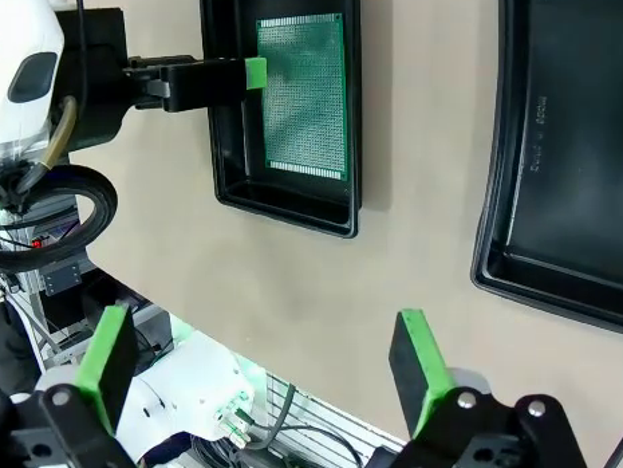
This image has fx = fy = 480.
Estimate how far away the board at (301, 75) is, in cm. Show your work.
Real span ≈ 12.1 cm
Endpoints: (299, 16), (307, 175)
Apparent span = √((307 − 299)² + (175 − 16)²) = 159 px
Distance = focal length × real span / apparent span = 480 × 12.1 / 159 = 36.5 cm
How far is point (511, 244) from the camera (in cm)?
26.7
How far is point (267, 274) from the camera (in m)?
0.439
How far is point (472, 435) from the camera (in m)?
0.081
